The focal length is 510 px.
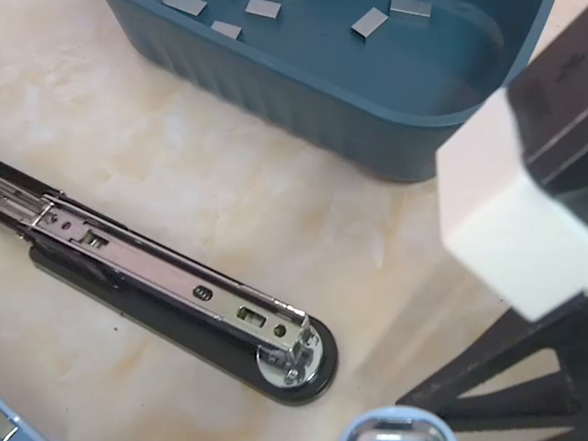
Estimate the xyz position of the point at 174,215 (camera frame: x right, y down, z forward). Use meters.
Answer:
(-0.058, -0.003, 0.281)

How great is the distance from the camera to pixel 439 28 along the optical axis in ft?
1.04

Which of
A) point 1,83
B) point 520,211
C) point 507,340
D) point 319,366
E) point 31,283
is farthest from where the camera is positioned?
point 1,83

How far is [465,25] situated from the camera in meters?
0.32

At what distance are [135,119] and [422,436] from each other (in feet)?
0.87

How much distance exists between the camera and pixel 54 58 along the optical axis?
0.34 metres

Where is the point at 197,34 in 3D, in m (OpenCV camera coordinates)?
(-0.041, -0.080, 0.246)

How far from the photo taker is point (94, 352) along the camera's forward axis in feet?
0.83

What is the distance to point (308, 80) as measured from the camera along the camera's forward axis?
0.23m

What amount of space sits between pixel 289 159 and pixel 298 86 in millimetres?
62

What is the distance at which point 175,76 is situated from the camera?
0.32 metres

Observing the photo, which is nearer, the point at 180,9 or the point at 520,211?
the point at 520,211

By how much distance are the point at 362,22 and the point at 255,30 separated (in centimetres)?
6.7

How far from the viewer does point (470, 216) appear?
8.3 centimetres

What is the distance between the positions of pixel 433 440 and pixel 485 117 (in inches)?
2.20

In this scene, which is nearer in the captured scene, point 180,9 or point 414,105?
point 414,105

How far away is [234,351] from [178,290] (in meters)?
0.04

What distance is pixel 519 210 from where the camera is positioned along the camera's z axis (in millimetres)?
78

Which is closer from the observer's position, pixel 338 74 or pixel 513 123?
pixel 513 123

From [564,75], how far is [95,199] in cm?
25.6

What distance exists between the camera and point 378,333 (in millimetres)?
243

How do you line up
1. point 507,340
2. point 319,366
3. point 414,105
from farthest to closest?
point 414,105
point 319,366
point 507,340

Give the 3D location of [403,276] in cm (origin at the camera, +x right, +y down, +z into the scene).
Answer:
(5.6, 2.6, 25.3)
